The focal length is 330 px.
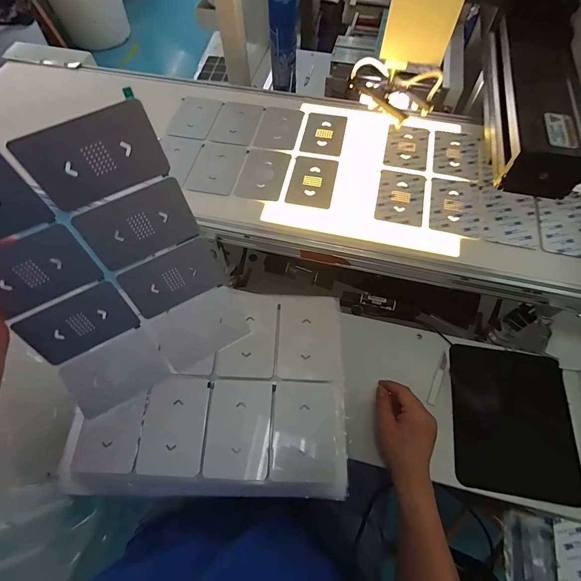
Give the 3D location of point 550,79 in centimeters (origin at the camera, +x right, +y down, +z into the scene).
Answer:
(34.9, -28.3, 44.8)

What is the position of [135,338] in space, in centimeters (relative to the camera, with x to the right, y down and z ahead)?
(-20.5, 6.3, 44.0)

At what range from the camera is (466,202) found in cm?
52.8

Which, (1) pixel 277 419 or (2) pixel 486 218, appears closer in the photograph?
(1) pixel 277 419

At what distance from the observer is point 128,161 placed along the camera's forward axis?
0.330 metres

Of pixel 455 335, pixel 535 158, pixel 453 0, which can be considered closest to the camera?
pixel 535 158

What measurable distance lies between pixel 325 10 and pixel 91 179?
240.8 cm

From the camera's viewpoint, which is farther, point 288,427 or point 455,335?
point 455,335

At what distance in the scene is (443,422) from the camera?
52.5cm

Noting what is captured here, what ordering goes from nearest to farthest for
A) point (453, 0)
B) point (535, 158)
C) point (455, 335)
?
point (535, 158), point (453, 0), point (455, 335)

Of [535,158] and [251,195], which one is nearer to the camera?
[535,158]

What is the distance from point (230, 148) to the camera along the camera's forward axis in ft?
1.945

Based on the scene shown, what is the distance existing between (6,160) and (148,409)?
312 millimetres

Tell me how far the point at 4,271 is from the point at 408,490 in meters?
0.531

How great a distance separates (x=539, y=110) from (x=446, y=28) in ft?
0.626

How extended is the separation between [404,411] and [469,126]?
52.8 cm

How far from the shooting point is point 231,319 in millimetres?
480

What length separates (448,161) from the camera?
57.2 cm

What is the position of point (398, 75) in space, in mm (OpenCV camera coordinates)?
(188, -375, 582)

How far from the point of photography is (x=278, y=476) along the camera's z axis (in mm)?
400

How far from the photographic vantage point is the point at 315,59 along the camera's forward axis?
1004mm

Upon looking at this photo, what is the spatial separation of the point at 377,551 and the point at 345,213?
52.2cm

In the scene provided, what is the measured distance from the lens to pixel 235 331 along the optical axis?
1.577 ft
